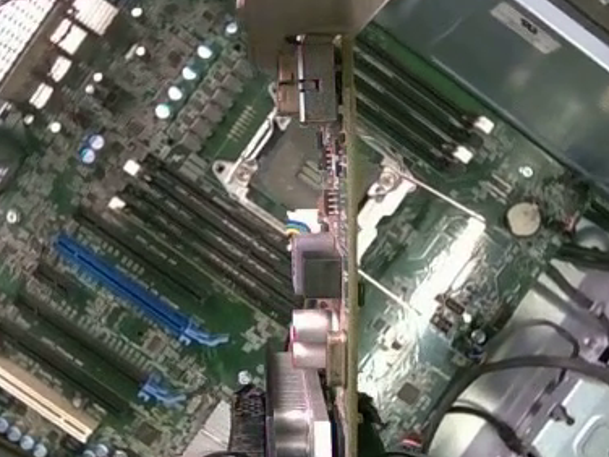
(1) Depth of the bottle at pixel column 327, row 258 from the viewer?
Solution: I can't spot any bottle.
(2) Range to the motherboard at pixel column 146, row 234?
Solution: Approximately 36.3 centimeters.
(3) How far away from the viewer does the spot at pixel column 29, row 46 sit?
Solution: Approximately 32.4 centimeters.
